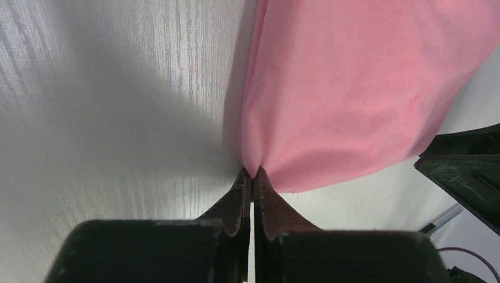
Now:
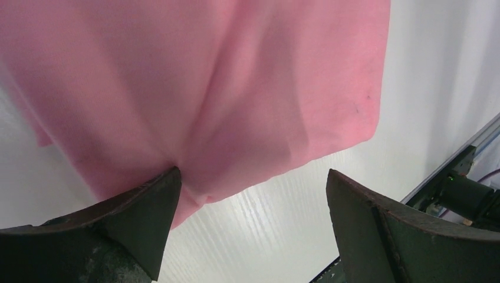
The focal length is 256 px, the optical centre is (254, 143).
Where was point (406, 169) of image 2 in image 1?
hidden
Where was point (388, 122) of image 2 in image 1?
[393, 193]
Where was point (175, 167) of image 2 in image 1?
moved
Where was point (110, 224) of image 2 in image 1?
on the gripper
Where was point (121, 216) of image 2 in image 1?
on the gripper
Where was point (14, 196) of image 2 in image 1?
[100, 198]
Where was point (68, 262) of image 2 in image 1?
on the gripper
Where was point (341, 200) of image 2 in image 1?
on the gripper
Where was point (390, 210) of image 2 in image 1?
on the gripper
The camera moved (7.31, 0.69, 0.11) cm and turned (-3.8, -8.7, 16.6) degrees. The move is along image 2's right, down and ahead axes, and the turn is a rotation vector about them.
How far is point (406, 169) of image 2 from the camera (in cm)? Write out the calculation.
Match in image 1: hidden, so can't triangulate
Estimated depth ≈ 35.4 cm
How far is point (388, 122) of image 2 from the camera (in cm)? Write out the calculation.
Match in image 1: (393, 193)
Lens distortion: small
With the camera's turn undone = (393, 193) rotated by (3.8, 8.7, -16.6) degrees = (454, 128)
Shift in x = 454 − 388 = 66 px
Pixels from centre = 454 − 254 = 200 px
Depth = (focal length × move right − pixels from centre × move ahead) ÷ shift = (256 × 7.31 − 200 × 0.11) ÷ 66 = (1871.36 − 22) ÷ 66 = 1849.36 ÷ 66 = 28.0 cm
